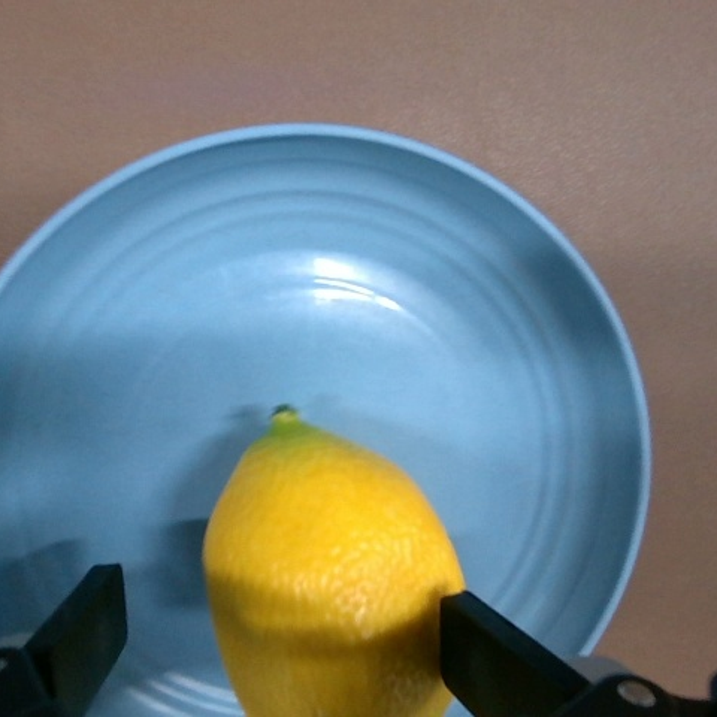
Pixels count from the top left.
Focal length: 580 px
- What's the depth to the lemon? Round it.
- ~13 cm
